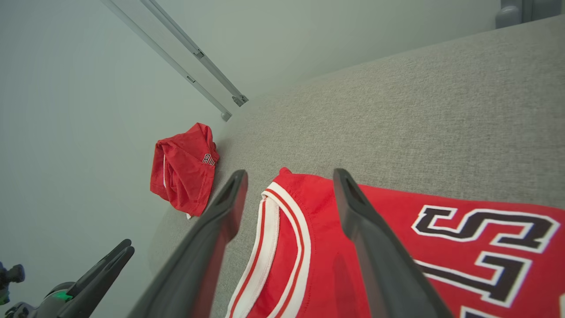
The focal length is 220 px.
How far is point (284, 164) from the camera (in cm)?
29.4
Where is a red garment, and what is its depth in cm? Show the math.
Location: (185, 159)
Edges: (153, 159), (214, 174)
Size in pixels = √((214 - 153)² + (174 - 159)²) = 63 px
Physical size ≈ 10.6 cm
Depth = focal length · physical size / size in pixels = 220 · 10.6 / 63 = 37.0 cm
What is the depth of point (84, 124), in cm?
62.5
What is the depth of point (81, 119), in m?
0.620
